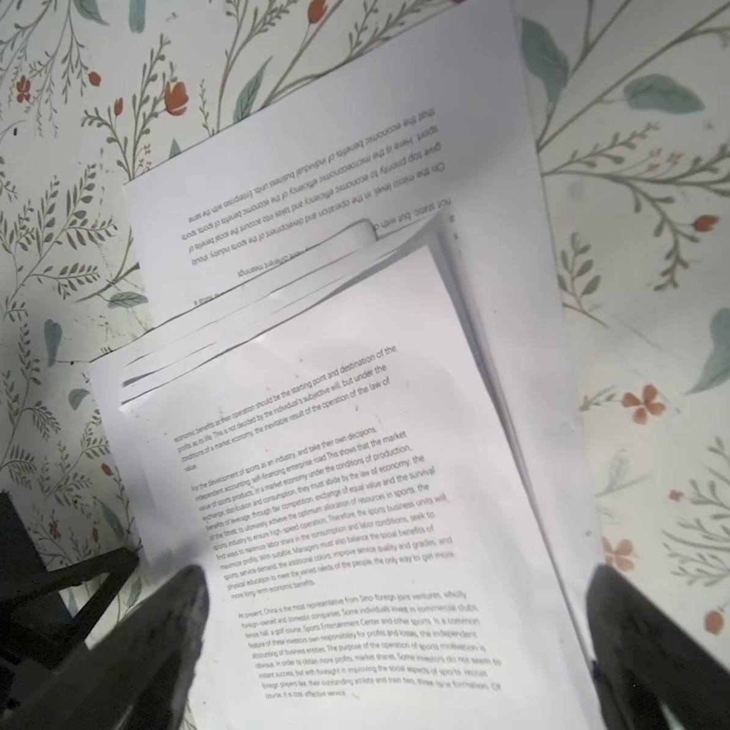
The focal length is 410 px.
In this wrist-cam shot, is the files near (342, 443) on the left or the right side of the fingers?
=> Looks like left.
remaining fingertip advance to the files near (342, 443)? Measure in centimetres.
=> 9.1 cm from the fingertips.
